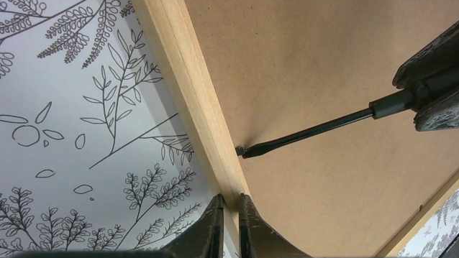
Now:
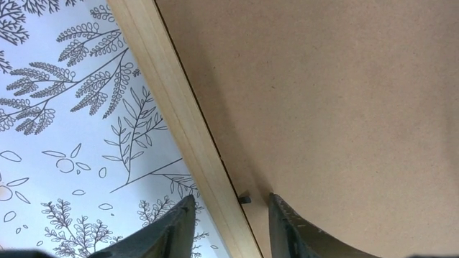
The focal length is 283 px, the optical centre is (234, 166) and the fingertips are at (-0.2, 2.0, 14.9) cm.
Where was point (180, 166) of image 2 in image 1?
[171, 125]
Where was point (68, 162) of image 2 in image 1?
[32, 129]
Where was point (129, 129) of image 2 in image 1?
[115, 82]
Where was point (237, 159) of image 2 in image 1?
[230, 108]
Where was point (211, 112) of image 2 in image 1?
[207, 56]
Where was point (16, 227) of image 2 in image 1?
out of view
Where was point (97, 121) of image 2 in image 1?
[74, 71]
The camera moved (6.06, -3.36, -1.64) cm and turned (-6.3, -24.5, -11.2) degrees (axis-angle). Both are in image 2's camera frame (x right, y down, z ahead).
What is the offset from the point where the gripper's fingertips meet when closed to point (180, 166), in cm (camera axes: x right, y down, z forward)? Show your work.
Same point in image 1: (171, 125)
Lens distortion: small
Without the rotation = (171, 125) rotated by (6.3, 24.5, 11.2) degrees = (306, 92)
Parallax in x = 306 − 180 = 126 px
Pixels from centre = 306 − 234 = 72 px
Depth = (focal length × move right − pixels from centre × move ahead) / parallax = (283 × 6.06 − 72 × (-1.64)) / 126 = (1714.98 − (-118.08)) / 126 = 1833.06 / 126 = 14.5 cm
Right of the camera = (x − centre x) × depth / focal length = (180 − 234) × 14.5 / 283 = -2.8 cm
Down from the camera = (y − centre y) × depth / focal length = (166 − 166) × 14.5 / 283 = 0.0 cm
Offset = (right, down, depth) − fingertips = (-2.8, 0.0, 14.5) − (-0.2, 2.0, 14.9) = (-2.6, -2.0, -0.4) cm
Between the fingers? maybe
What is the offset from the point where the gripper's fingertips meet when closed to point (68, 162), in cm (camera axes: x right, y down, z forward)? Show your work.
Same point in image 1: (32, 129)
Lens distortion: small
Without the rotation = (32, 129) rotated by (6.3, 24.5, 11.2) degrees = (187, 83)
Parallax in x = 187 − 68 = 119 px
Pixels from centre = 187 − 234 = -47 px
Depth = (focal length × move right − pixels from centre × move ahead) / parallax = (283 × 6.06 − (-47) × (-1.64)) / 119 = (1714.98 − 77.08) / 119 = 1637.9 / 119 = 13.8 cm
Right of the camera = (x − centre x) × depth / focal length = (68 − 234) × 13.8 / 283 = -8.1 cm
Down from the camera = (y − centre y) × depth / focal length = (162 − 166) × 13.8 / 283 = -0.2 cm
Offset = (right, down, depth) − fingertips = (-8.1, -0.2, 13.8) − (-0.2, 2.0, 14.9) = (-7.9, -2.2, -1.1) cm
Between the fingers? no
